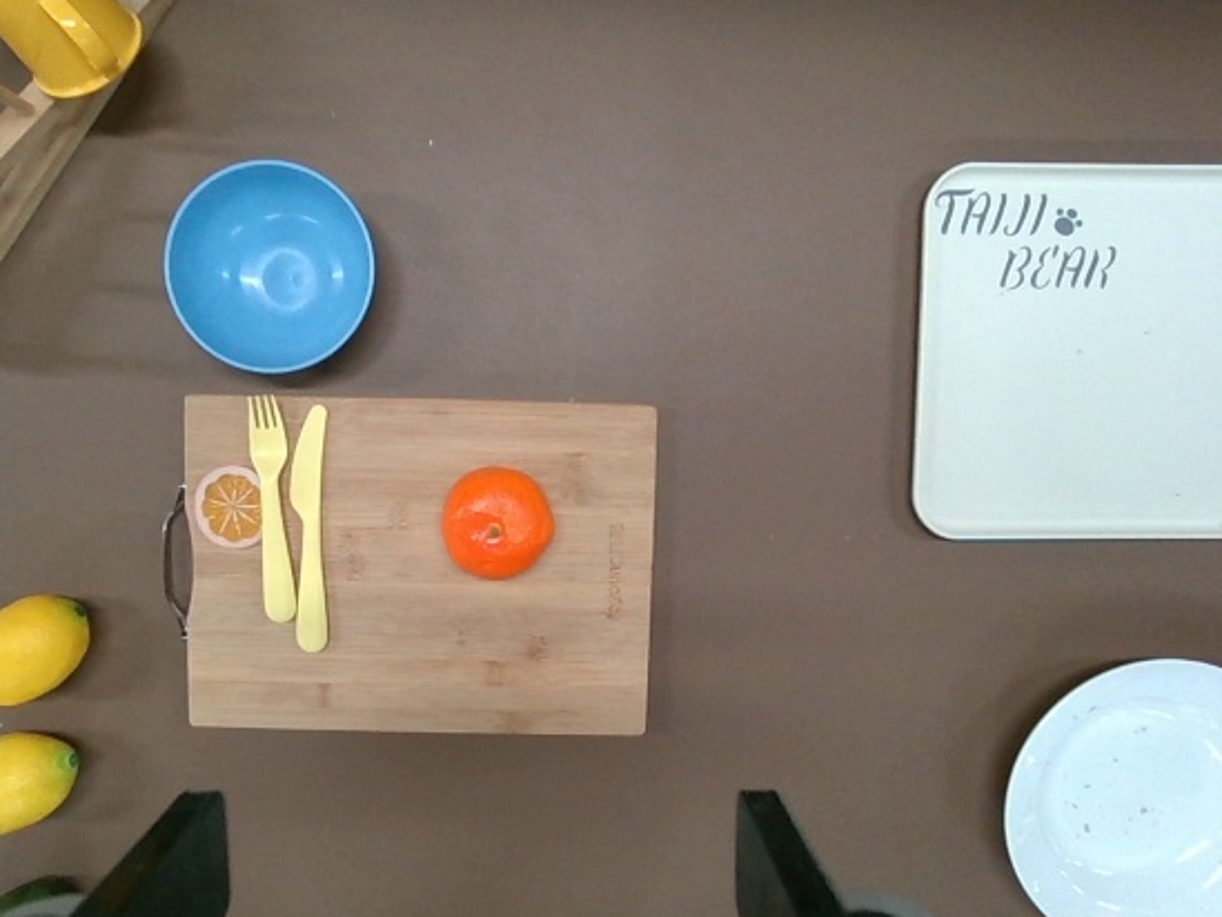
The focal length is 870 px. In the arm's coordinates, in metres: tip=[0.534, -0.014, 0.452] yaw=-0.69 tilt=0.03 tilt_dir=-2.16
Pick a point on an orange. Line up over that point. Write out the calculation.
Orange: at (499, 524)
Spot straight below the gripper: (521, 507)
Offset right in the picture ≈ -0.014 m
Offset up in the picture ≈ -0.010 m
Picture right, in the arm's axes = (cos(yaw), sin(yaw)) = (cos(-0.69), sin(-0.69)) = (0.771, -0.637)
Picture up, in the arm's axes = (-sin(yaw), cos(yaw)) = (0.637, 0.771)
Move = offset right · picture right + offset up · picture up = -0.014 · (0.771, -0.637) + (-0.010) · (0.637, 0.771) = (-0.017, 0.001) m
Target = tip + move = (0.534, -0.014) + (-0.017, 0.001) = (0.517, -0.013) m
Length of the move = √((-0.017)² + 0.001²) = 0.017 m
Lined up to begin with (within 0.02 m)? 0.017 < 0.02, so yes
